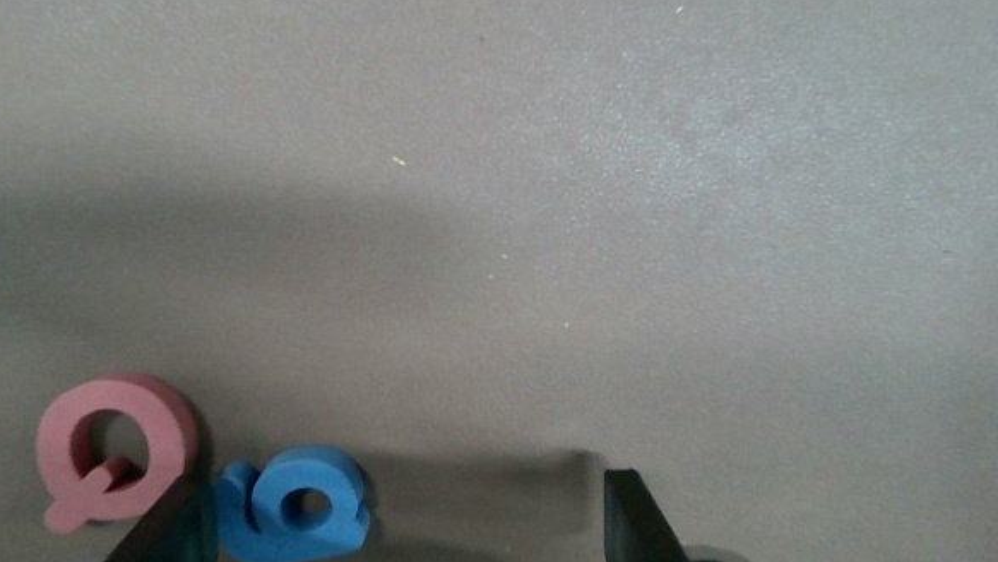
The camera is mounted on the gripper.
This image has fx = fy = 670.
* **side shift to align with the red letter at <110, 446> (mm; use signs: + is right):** -69
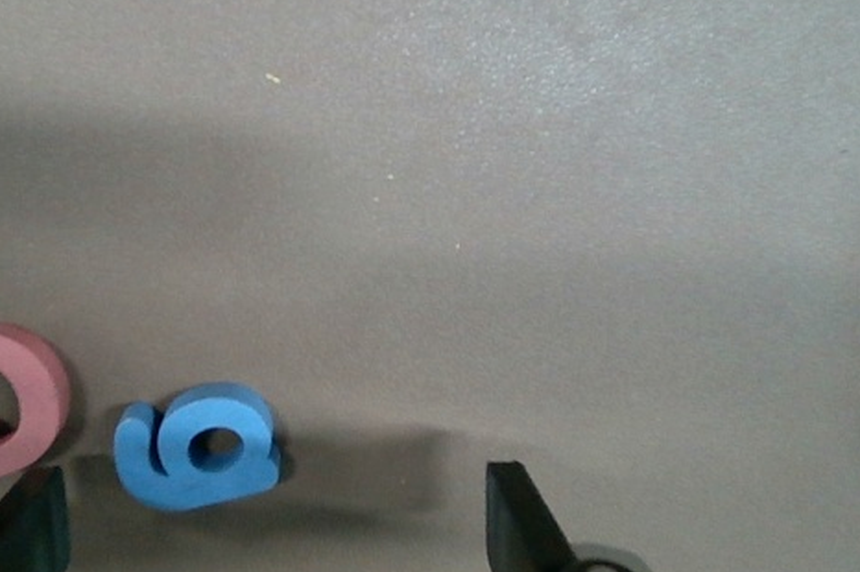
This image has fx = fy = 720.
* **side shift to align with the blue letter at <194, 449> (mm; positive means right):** -17
